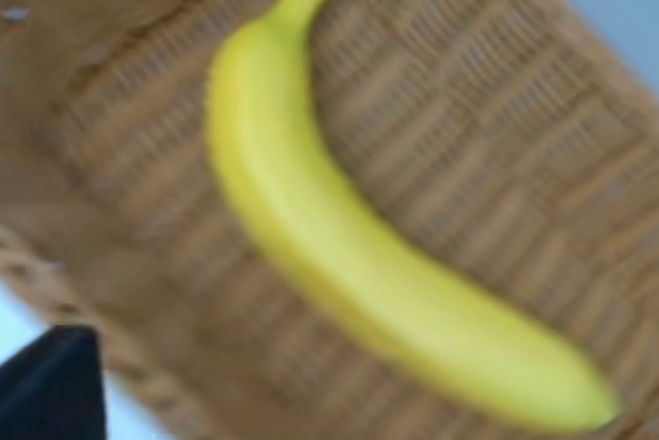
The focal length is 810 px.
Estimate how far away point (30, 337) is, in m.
0.28
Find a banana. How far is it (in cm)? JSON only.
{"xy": [406, 308], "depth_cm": 26.4}
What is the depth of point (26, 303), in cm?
21.4
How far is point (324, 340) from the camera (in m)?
0.29
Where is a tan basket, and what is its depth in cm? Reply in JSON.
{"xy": [482, 118], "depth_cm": 31.9}
